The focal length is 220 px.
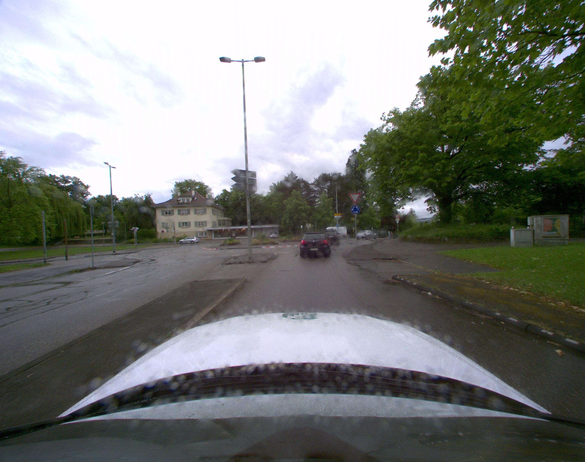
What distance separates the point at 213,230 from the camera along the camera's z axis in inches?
2224

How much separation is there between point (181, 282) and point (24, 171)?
4926 centimetres

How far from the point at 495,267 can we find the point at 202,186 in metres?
79.0

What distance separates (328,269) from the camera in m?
8.56

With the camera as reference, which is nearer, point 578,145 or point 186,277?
point 578,145

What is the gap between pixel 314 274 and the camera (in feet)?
25.0

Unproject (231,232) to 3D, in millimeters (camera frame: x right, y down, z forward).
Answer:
(-16956, 741, 56928)

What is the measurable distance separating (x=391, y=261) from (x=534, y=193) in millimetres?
15917

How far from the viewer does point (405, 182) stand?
17034 millimetres

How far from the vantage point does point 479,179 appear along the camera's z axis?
23641mm

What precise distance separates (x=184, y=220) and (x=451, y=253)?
58.1 metres

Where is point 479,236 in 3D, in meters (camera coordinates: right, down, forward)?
(12.45, 0.47, 14.91)

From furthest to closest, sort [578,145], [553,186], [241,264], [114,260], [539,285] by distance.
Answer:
[553,186]
[114,260]
[241,264]
[578,145]
[539,285]

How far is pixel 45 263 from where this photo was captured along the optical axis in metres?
14.2

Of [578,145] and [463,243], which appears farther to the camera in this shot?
[463,243]

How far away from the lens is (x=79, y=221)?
5479 cm

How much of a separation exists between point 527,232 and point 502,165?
11.6 meters

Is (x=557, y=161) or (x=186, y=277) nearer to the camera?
(x=557, y=161)

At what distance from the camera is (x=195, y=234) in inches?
2215

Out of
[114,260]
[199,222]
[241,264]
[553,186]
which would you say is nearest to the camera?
[241,264]

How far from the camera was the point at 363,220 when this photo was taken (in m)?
60.7

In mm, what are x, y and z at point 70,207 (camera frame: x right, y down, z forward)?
(-55964, -5394, 54235)

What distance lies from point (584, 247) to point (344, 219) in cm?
4878
